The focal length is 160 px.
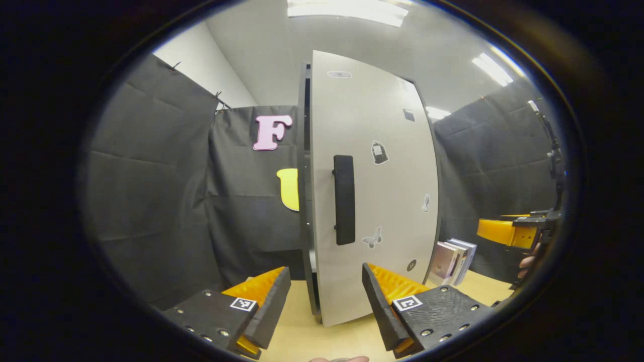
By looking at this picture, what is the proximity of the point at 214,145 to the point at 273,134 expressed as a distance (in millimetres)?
502

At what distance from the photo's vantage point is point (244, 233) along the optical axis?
93.9 cm

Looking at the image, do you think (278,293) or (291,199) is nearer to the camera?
(278,293)

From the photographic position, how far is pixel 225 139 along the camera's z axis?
1.113 m

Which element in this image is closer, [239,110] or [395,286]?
[395,286]

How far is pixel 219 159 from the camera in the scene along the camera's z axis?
40.44 inches

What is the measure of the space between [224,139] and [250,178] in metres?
0.473

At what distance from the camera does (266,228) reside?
99.0cm

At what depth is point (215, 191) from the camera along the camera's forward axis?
0.971 meters

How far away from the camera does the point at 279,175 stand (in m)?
1.123

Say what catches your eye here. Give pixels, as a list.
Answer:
- wooden table [312, 337]
- cabinet door [375, 191]

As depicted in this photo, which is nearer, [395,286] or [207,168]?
[395,286]

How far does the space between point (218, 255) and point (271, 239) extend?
42.8 cm

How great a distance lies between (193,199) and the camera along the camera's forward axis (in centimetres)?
83.7

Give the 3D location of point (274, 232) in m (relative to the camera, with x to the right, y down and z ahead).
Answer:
(-0.306, 0.369, 0.993)

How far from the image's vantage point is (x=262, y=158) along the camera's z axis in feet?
3.741

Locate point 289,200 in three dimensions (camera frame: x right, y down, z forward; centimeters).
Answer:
(-22.1, 13.2, 108.9)

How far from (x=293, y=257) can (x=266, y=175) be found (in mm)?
672
